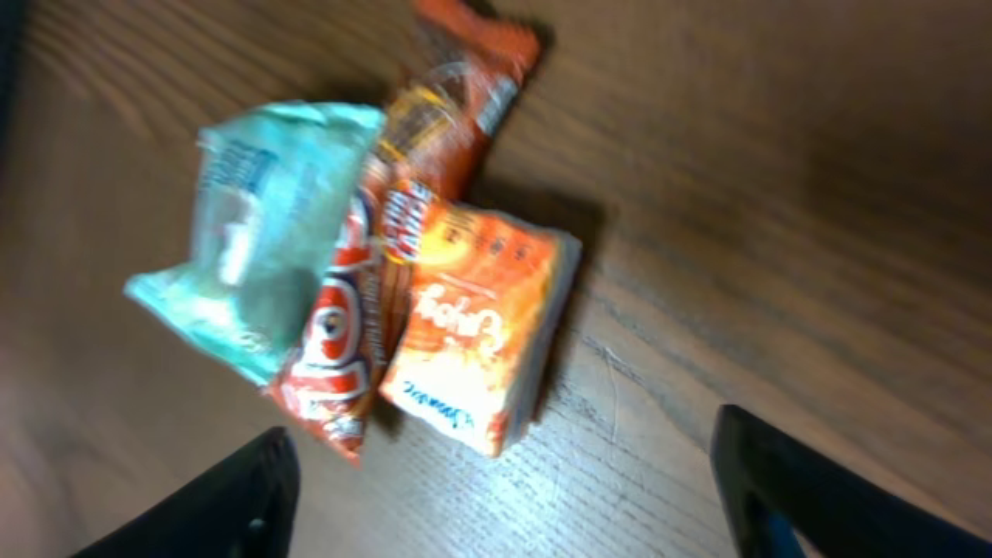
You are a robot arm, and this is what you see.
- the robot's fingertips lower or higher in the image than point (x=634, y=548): higher
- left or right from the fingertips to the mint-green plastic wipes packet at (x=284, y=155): left
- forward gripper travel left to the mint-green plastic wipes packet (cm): 11.1
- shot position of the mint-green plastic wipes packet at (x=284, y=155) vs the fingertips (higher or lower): higher
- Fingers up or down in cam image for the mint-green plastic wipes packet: up
